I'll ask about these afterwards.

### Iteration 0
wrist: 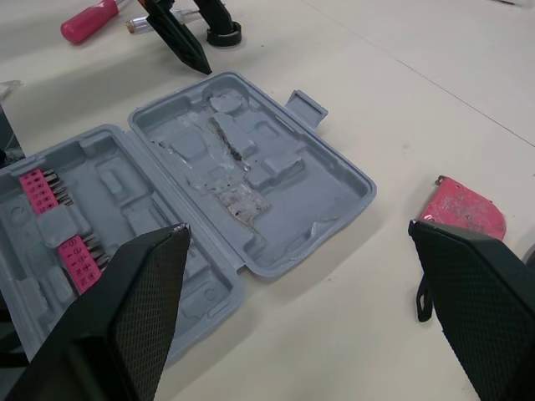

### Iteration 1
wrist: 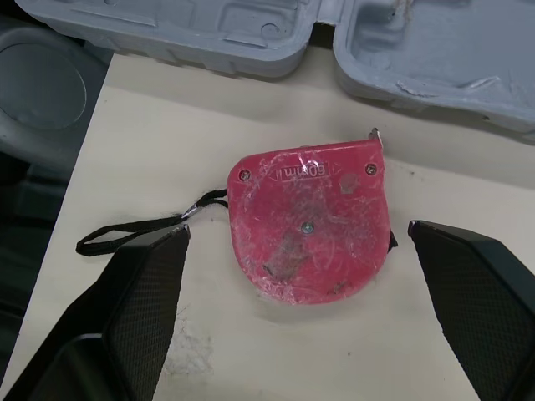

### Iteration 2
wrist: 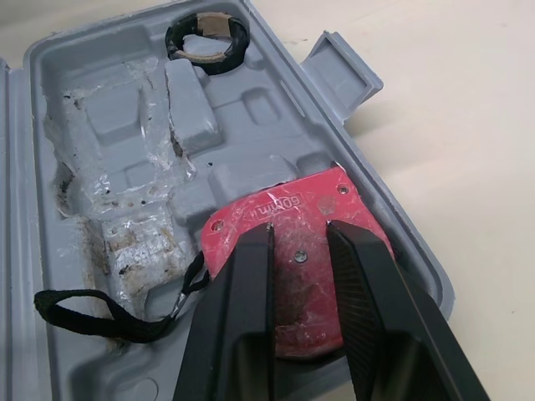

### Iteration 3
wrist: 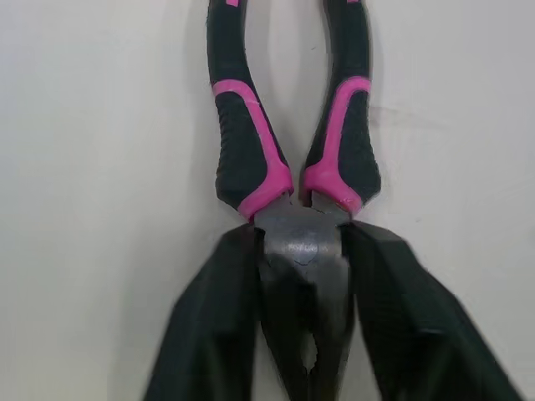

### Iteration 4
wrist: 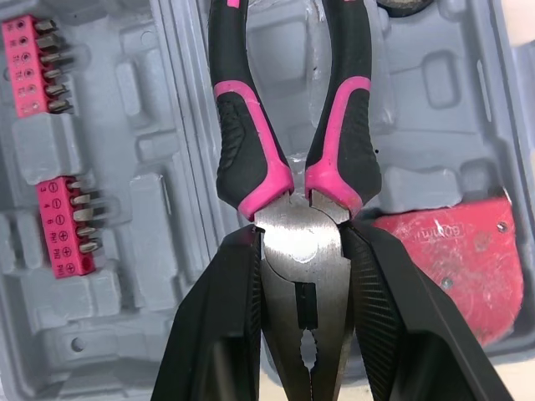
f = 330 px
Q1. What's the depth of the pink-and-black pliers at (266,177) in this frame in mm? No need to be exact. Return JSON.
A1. {"result_mm": 86}

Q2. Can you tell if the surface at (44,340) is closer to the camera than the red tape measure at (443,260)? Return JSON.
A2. {"result": false}

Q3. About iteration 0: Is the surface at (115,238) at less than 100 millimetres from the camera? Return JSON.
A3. {"result": false}

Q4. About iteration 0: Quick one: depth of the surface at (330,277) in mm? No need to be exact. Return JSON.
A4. {"result_mm": 229}

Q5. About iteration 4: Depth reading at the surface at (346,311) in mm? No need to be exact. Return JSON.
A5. {"result_mm": 81}

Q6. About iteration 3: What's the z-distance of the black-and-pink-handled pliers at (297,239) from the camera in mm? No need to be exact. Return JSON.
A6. {"result_mm": 86}

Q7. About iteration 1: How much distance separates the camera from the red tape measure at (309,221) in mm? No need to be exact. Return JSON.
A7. {"result_mm": 118}

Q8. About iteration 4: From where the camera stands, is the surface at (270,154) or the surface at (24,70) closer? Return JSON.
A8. {"result": "surface at (270,154)"}

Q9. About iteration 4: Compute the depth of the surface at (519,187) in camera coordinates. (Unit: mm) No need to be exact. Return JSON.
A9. {"result_mm": 130}

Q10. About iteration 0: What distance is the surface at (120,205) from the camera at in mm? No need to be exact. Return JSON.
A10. {"result_mm": 250}

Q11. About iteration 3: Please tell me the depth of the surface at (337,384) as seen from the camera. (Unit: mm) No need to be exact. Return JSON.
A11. {"result_mm": 81}

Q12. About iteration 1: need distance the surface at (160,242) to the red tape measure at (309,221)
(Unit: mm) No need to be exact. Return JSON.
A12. {"result_mm": 55}

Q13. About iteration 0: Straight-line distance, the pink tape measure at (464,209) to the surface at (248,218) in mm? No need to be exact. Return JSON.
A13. {"result_mm": 166}

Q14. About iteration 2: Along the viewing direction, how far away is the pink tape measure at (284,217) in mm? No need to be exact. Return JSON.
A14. {"result_mm": 108}

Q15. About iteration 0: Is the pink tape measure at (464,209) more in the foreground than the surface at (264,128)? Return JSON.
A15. {"result": true}

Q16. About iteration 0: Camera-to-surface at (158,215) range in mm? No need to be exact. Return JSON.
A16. {"result_mm": 240}

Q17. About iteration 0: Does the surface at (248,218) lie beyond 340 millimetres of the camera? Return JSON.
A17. {"result": false}

